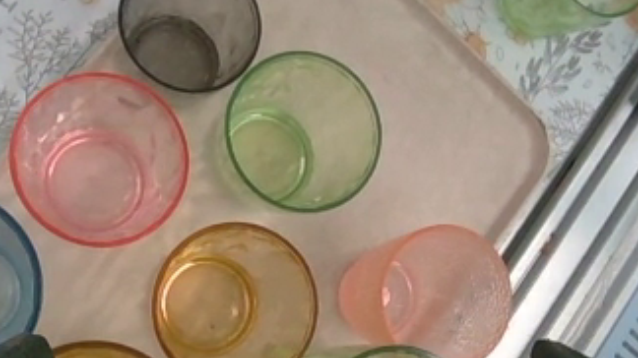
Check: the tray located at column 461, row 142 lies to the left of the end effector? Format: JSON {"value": false}
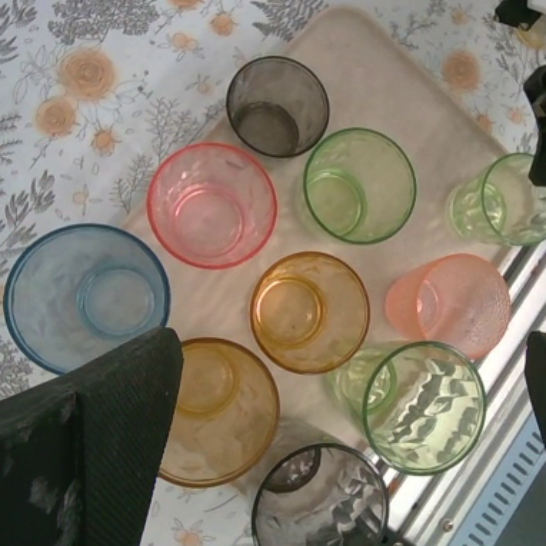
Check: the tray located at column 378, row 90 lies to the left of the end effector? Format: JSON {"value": false}
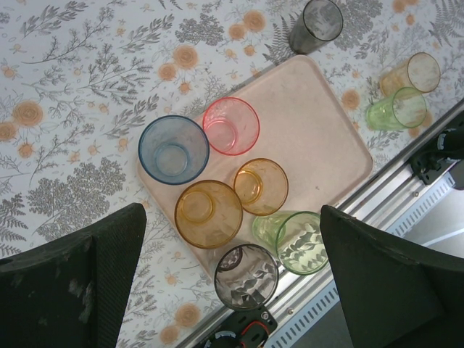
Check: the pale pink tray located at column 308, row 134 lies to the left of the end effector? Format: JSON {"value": false}
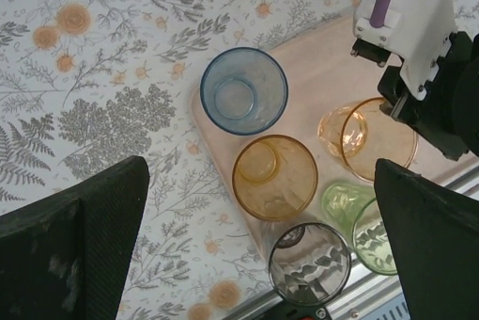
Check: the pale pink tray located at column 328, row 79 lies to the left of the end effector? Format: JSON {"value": false}
